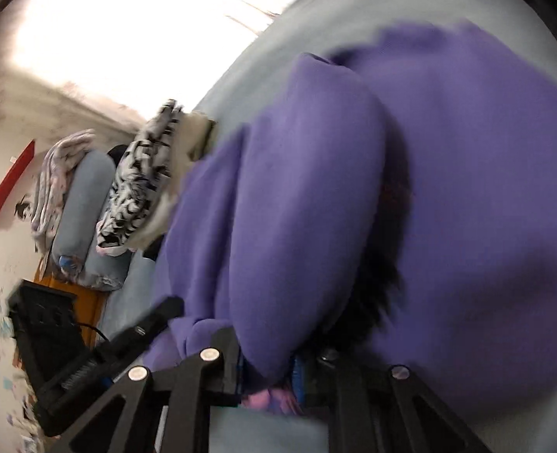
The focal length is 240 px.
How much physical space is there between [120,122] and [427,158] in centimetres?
166.6

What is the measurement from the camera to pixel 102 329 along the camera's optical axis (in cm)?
87.9

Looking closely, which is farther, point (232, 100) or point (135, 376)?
point (232, 100)

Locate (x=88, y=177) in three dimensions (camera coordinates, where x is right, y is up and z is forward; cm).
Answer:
(-89.9, 25.8, 85.3)

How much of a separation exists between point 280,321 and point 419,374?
2.63 inches

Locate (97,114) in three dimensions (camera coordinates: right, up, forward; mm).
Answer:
(-1153, 767, 1081)

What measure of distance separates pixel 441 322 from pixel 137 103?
65.22 inches

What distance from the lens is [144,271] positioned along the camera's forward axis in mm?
572

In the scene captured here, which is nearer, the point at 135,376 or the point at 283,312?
the point at 135,376

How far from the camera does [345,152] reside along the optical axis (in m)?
0.10

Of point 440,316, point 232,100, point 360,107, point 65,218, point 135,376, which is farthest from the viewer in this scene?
point 65,218

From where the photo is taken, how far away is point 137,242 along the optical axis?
19.76 inches

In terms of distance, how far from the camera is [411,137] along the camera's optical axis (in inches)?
5.00

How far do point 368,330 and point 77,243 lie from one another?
1094 mm

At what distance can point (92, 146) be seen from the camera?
922 millimetres

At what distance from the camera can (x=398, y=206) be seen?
0.12m

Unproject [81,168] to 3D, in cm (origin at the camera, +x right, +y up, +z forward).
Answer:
(-97.3, 32.1, 86.1)

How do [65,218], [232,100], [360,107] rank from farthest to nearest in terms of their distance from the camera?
1. [65,218]
2. [232,100]
3. [360,107]

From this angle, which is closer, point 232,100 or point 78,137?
point 232,100

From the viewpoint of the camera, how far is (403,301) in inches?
3.76

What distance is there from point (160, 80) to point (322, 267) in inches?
58.43

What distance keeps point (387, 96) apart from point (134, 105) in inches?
61.74

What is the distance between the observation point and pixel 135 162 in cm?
36.0
